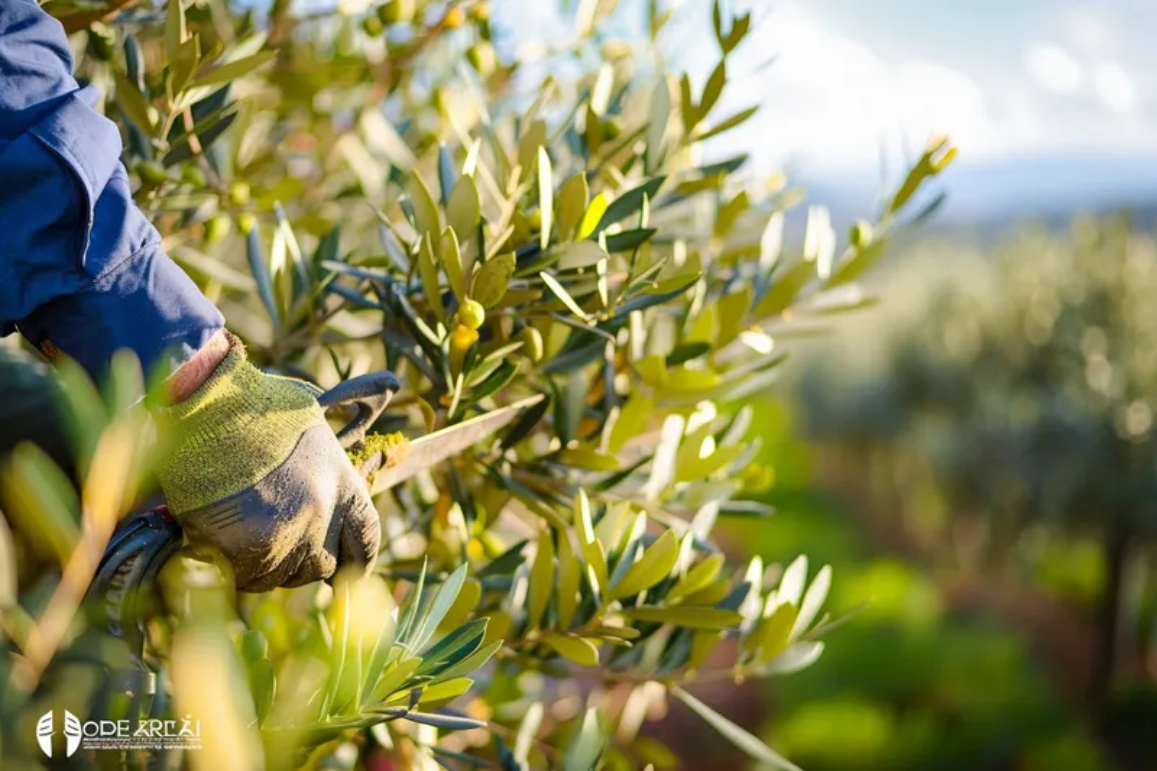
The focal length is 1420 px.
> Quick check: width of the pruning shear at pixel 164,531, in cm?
Approximately 6.4 centimeters
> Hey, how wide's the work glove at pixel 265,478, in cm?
Approximately 10.7 centimeters
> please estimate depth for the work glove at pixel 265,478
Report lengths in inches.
Approximately 33.6 inches
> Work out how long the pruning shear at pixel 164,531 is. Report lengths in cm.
Approximately 29.3 centimeters
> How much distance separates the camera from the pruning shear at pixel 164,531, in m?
Approximately 0.840 meters
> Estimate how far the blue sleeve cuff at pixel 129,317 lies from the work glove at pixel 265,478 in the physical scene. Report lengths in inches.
Approximately 5.1 inches
